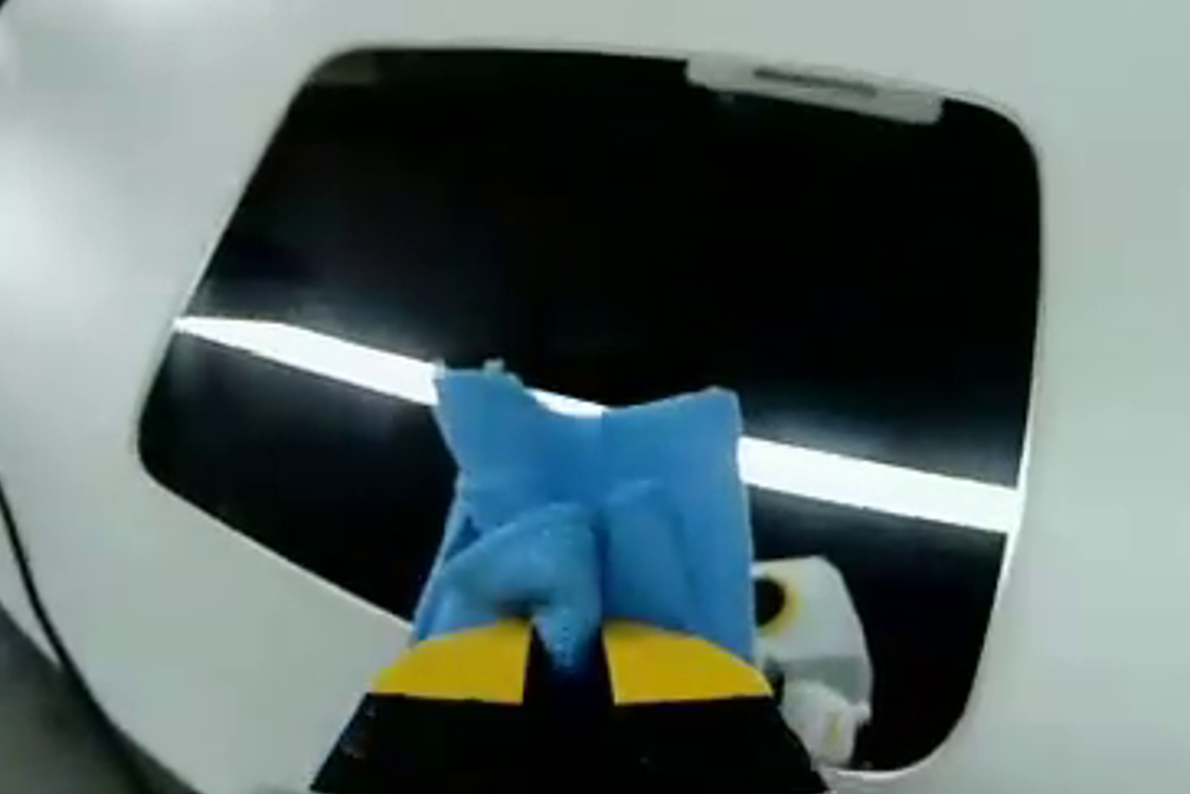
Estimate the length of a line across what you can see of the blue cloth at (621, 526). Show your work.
Actual size ≈ 5.3 cm
Opposite edges: (452, 512), (749, 538)
Apparent size = √((749 - 452)² + (538 - 512)²) = 298 px
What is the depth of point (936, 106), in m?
0.15
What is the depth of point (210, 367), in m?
0.19
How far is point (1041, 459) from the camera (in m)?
0.12
